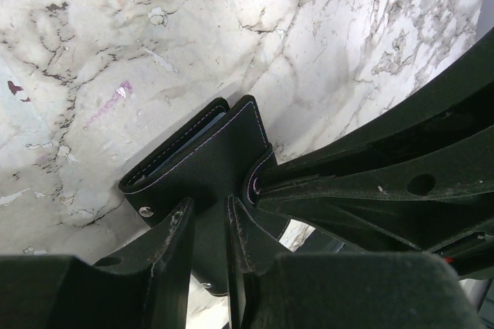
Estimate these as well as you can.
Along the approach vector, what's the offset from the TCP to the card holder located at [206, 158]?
16 mm.
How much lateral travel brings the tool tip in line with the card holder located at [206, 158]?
Left by 2 mm.
